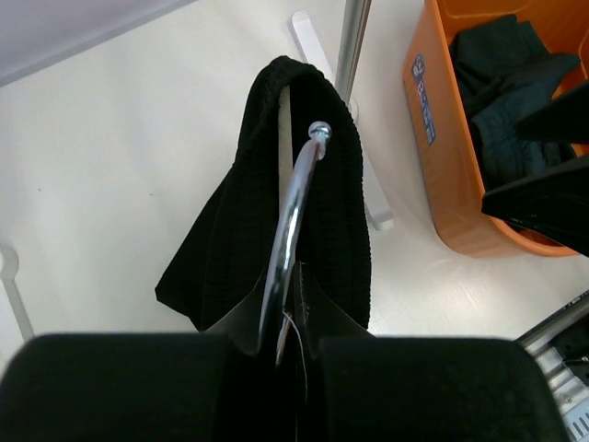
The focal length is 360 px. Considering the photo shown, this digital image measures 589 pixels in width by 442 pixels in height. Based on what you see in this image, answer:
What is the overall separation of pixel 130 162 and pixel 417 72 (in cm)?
42.3

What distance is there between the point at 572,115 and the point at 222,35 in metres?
0.522

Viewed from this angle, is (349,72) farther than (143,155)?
No

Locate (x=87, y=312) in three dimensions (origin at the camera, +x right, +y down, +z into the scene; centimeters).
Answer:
(-27.6, 11.7, 47.2)

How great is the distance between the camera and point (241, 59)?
568 mm

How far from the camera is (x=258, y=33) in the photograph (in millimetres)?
580

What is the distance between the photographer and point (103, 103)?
0.543m

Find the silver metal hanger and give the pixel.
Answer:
[294,197]

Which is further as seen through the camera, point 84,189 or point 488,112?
point 84,189

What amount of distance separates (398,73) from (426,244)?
27.8 centimetres

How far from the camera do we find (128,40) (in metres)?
0.571

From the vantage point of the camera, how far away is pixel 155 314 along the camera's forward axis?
474 millimetres

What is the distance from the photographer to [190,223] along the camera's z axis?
0.503 m

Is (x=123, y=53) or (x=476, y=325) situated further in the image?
(x=123, y=53)

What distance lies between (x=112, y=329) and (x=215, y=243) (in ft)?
1.224

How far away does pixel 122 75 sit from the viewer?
555mm

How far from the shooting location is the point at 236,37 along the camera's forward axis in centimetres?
57.7

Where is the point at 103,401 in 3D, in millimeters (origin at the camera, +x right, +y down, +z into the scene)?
(-17, 15, 31)
